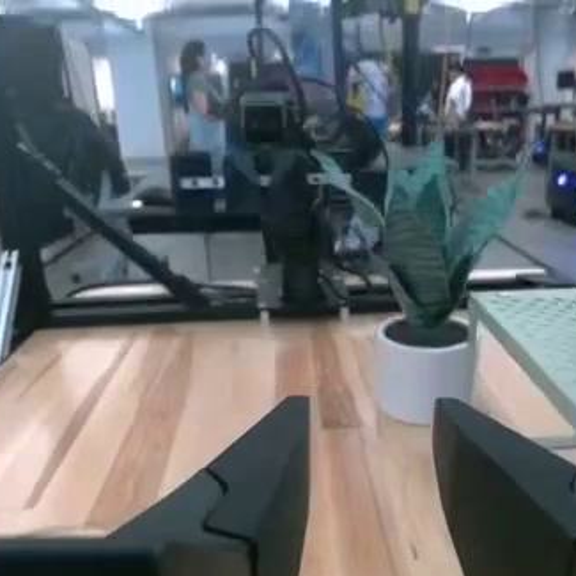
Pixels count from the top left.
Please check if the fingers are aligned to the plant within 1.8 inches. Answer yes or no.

No

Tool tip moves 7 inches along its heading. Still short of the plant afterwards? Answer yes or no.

Yes

